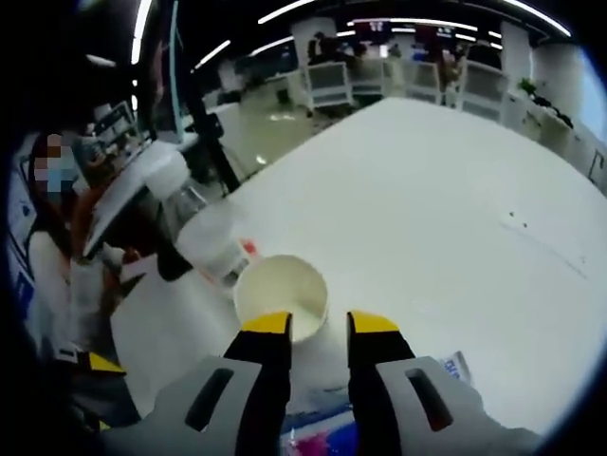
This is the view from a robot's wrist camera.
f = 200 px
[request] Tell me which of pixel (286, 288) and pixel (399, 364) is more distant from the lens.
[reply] My answer is pixel (286, 288).
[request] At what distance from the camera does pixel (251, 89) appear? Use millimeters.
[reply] Close to 3178 millimeters.
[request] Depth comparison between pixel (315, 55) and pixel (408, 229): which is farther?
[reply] Pixel (315, 55) is further.
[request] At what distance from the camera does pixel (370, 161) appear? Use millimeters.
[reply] Roughly 365 millimeters from the viewpoint.
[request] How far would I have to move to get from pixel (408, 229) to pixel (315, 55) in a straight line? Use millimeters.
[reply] 2525 millimeters or so.
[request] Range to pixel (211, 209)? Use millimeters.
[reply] Around 132 millimeters.
